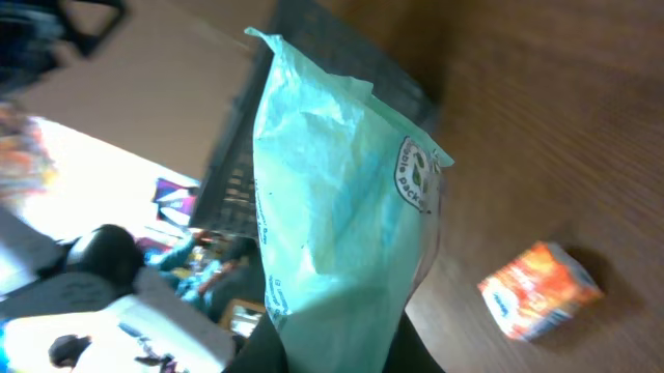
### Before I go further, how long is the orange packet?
3.1 inches

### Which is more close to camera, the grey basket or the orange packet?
the orange packet

